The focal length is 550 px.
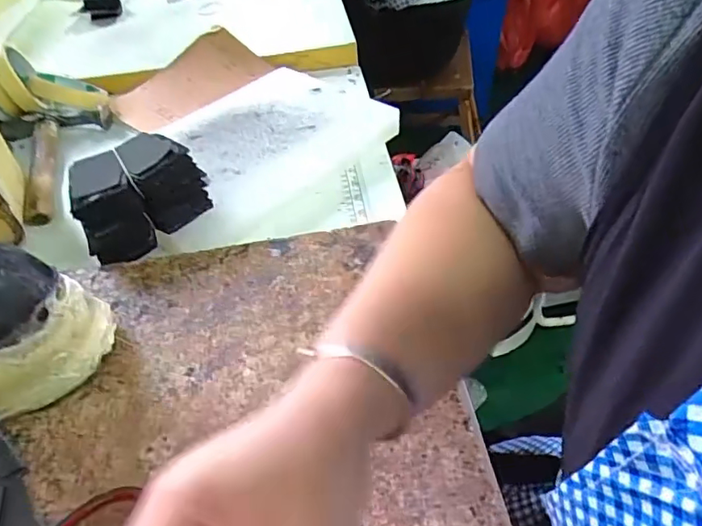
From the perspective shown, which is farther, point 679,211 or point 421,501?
point 421,501

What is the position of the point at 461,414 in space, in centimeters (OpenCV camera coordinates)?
(7.0, 9.6, 34.9)

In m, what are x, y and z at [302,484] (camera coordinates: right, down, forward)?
(-0.017, 0.077, 0.191)

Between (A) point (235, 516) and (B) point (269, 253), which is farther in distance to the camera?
(B) point (269, 253)

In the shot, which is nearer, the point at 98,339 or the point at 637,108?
the point at 637,108

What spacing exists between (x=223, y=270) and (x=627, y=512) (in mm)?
351

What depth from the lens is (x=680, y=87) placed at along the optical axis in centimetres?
17.7

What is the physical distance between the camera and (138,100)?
2.276 feet

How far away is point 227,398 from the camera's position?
0.37m

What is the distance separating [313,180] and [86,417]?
31.5 centimetres

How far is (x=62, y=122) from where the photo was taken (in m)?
0.66

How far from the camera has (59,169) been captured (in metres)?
0.62

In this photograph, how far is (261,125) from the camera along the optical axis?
61.8cm

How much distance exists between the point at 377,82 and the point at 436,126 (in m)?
0.41

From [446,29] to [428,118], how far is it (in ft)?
1.24

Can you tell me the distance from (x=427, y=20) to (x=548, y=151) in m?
1.06

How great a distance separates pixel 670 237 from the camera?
6.80 inches

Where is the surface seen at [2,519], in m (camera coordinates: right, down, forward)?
(-0.196, 0.144, 0.309)

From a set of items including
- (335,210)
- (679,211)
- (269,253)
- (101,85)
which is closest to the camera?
(679,211)

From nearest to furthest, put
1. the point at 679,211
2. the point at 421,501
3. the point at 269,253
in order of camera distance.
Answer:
the point at 679,211 < the point at 421,501 < the point at 269,253

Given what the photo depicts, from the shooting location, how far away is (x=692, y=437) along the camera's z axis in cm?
14.4

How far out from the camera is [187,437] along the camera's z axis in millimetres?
348

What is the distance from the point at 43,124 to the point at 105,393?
0.42 metres
